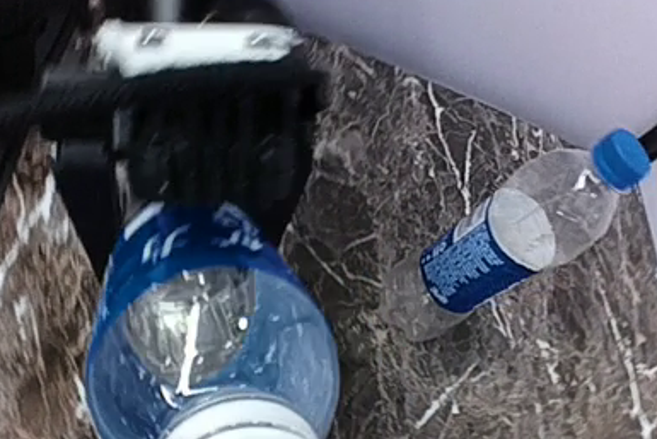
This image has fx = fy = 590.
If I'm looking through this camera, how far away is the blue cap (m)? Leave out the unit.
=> 0.266
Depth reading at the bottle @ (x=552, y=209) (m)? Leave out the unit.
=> 0.304
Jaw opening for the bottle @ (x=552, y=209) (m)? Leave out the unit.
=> 0.052
